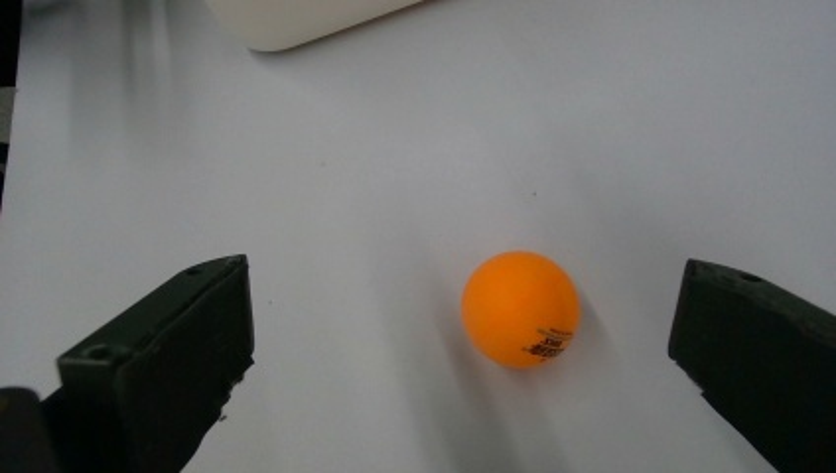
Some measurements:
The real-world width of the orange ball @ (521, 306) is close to 3.8 cm.
